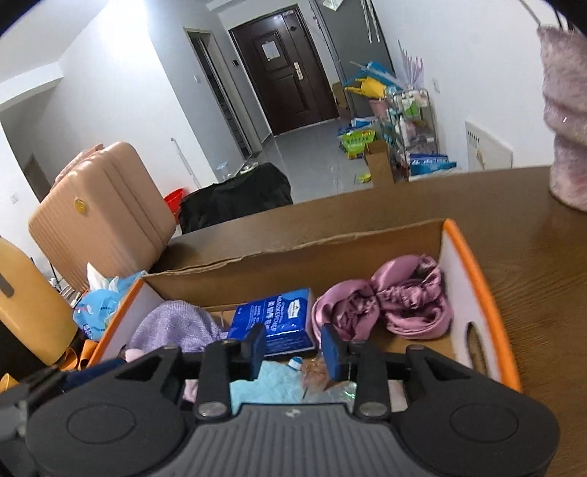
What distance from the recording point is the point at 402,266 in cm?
19.5

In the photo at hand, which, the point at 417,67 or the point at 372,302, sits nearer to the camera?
the point at 372,302

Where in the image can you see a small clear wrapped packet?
(316, 374)

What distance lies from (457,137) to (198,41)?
3279 millimetres

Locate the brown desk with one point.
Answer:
[531, 234]

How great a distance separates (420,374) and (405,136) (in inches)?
73.23

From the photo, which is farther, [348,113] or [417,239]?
[348,113]

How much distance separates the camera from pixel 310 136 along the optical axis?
3.561m

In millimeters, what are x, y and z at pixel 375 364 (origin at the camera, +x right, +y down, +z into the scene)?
(25, 31, 79)

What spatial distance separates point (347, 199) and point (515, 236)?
243 millimetres

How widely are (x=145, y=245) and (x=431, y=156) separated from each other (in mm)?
1650

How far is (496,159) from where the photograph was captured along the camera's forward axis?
758mm

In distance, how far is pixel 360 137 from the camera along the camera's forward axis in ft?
7.315

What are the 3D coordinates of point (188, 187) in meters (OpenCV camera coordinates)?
(-1.109, -0.819, 2.634)

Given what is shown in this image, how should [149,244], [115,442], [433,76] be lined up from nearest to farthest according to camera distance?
[115,442], [149,244], [433,76]

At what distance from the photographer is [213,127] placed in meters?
2.635

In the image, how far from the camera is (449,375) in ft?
0.230

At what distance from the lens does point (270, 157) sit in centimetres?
336.3

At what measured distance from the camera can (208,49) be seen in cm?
267.3
